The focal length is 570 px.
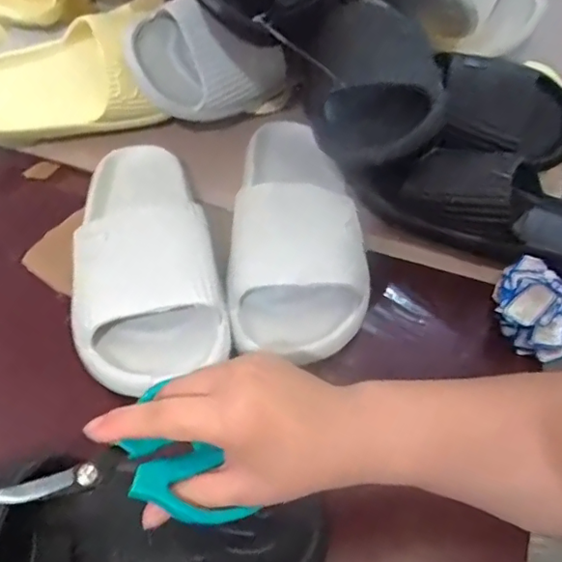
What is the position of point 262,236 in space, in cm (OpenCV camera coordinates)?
(-1.4, -3.3, 42.5)

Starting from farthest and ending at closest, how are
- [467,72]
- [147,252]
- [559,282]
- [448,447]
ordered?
[467,72], [559,282], [147,252], [448,447]

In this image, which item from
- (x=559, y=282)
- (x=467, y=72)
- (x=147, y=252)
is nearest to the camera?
(x=147, y=252)

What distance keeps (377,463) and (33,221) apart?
0.401m

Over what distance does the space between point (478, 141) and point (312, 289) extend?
21.2 cm

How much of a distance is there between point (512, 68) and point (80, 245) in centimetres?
39.9

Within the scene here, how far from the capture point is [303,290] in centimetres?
41.1

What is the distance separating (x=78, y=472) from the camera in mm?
260

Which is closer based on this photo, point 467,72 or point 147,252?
point 147,252

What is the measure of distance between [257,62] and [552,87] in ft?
0.892

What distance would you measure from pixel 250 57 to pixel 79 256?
25.5 cm

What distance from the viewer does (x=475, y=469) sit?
0.304 m

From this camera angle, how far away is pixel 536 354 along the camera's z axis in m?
0.417

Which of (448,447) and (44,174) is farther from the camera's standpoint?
(44,174)

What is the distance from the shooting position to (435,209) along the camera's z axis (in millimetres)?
471

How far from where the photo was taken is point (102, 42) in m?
0.544

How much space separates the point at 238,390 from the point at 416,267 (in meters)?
0.261

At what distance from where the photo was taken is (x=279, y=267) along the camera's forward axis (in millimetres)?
416

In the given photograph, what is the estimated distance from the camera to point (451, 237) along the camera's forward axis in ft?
1.580

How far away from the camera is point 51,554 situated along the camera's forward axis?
0.992ft

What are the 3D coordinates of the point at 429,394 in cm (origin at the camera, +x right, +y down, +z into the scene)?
(8.4, 6.5, 32.3)

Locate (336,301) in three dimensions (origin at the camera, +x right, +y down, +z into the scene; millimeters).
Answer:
(41, 16, 420)
